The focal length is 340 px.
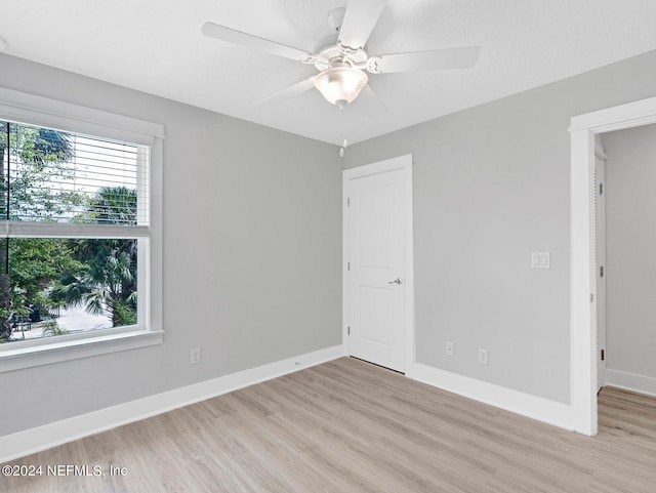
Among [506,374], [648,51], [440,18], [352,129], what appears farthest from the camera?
[352,129]

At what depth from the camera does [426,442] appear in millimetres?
2297

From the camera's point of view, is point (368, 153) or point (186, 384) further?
point (368, 153)

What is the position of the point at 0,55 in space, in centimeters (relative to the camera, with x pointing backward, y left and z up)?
(-213, 203, 118)

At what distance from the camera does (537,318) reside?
104 inches

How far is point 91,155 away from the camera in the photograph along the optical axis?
2498mm

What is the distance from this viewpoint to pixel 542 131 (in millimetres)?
2604

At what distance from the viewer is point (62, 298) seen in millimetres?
2418

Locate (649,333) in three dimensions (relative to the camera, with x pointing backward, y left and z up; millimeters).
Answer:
(-3080, -2879, -781)

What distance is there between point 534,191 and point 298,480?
2574 millimetres

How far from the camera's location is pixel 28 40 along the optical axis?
201cm

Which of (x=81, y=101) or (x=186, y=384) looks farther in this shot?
(x=186, y=384)

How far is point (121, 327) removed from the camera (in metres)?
2.66

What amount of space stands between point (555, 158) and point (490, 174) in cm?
47

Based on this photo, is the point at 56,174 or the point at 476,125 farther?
the point at 476,125

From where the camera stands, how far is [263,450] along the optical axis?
222 centimetres

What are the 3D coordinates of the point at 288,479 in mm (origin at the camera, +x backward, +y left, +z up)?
(-1954, 224, -1323)

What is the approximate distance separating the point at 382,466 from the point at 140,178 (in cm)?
266

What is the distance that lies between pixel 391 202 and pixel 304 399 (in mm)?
2118

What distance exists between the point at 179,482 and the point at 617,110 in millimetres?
3540

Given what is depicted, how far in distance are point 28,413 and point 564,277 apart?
3.74 metres

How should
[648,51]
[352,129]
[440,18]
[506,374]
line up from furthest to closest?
[352,129], [506,374], [648,51], [440,18]

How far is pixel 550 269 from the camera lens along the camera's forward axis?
8.43ft
